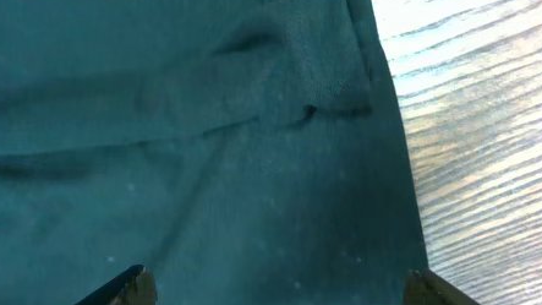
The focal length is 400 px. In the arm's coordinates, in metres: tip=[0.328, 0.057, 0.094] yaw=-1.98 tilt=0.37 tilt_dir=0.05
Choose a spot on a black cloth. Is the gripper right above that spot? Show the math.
Black cloth: pixel (147, 119)
Where the gripper would land: (313, 197)
Offset right in the image ≈ -0.082 m
Offset up in the image ≈ 0.036 m
Image right, in the arm's axes = (cos(yaw), sin(yaw)) = (cos(-1.98), sin(-1.98)) = (-0.398, -0.917)
Image up, in the arm's axes = (-sin(yaw), cos(yaw)) = (0.917, -0.398)
Move = offset right × image right + offset up × image up = -0.082 × (-0.398, -0.917) + 0.036 × (0.917, -0.398) = (0.066, 0.061) m
Goal = tip + move = (0.328, 0.057) + (0.066, 0.061) = (0.394, 0.118) m
Length of the move = √(0.066² + 0.061²) = 0.090 m
Lined up (within 0.02 m)? 0.090 ≥ 0.02, so no
